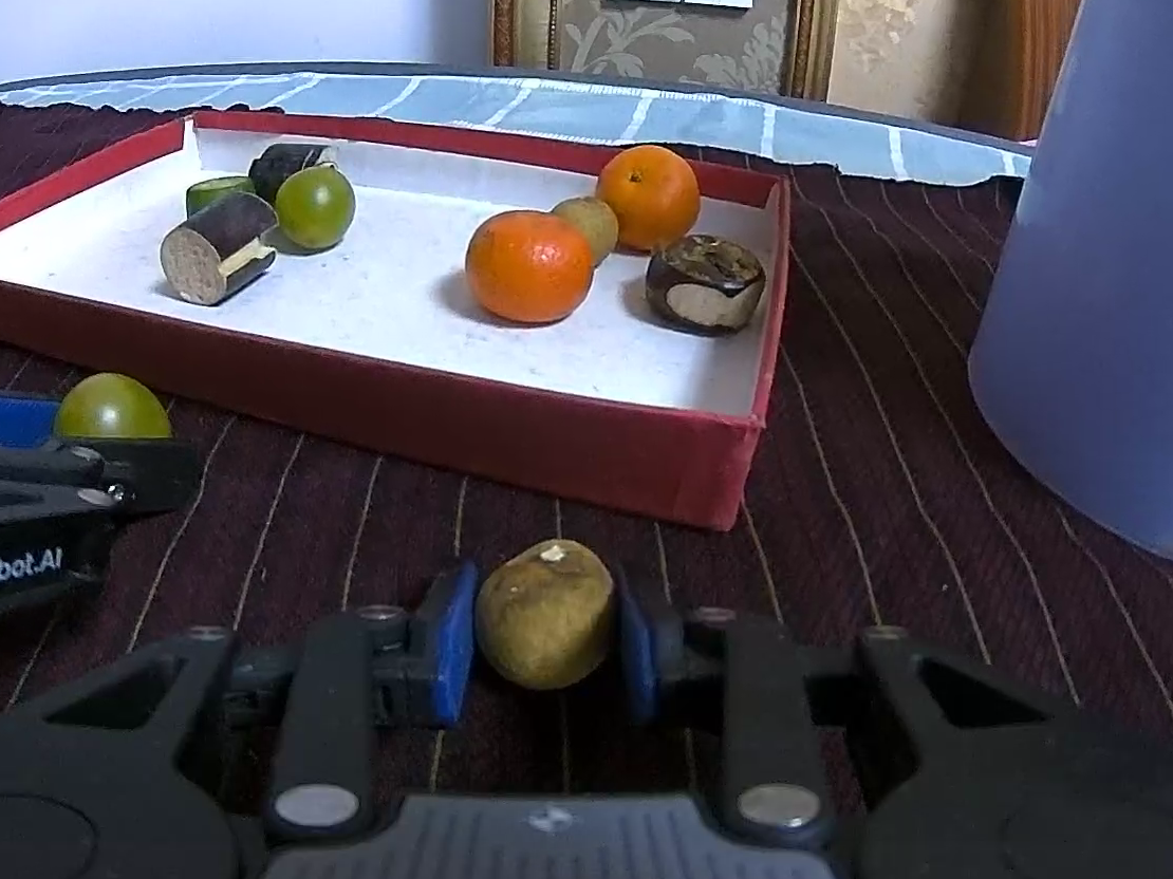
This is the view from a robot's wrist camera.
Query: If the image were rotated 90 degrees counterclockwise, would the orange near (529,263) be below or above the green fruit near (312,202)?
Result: above
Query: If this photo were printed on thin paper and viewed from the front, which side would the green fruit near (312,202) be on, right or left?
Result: left
